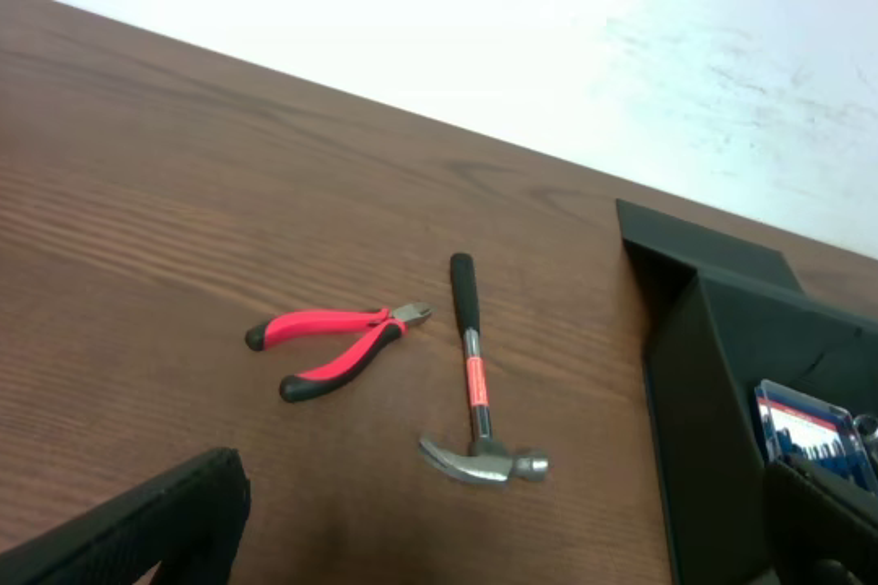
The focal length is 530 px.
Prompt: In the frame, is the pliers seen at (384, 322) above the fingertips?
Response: Yes

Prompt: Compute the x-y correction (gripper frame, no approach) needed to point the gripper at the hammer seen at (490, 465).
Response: Left: 0.8cm, down: 12.2cm

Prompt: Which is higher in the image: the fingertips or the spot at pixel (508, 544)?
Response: The fingertips

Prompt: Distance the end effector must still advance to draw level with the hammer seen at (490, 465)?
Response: 13.0cm

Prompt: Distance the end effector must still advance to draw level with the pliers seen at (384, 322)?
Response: 20.5cm

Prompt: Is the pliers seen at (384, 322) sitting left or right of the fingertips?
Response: Left

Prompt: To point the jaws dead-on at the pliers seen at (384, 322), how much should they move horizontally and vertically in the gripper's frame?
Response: Left: 7.2cm, down: 8.2cm

